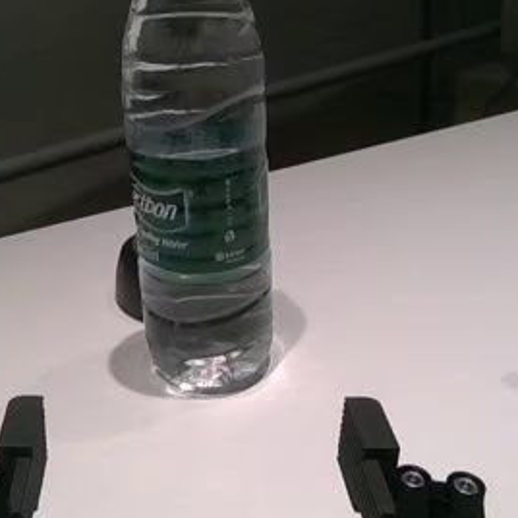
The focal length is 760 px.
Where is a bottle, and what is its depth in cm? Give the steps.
Position in the image: (192, 58)
Opposite edges: (126, 139), (263, 135)
Apparent span = √((263 − 126)² + (139 − 135)²) = 137 px
Physical span ≈ 5.9 cm
Distance from the camera = focal length × physical span ÷ apparent span = 760 × 5.9 ÷ 137 = 32.7 cm
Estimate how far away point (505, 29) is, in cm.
121.1
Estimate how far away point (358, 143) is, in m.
1.40
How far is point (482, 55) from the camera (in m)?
1.26
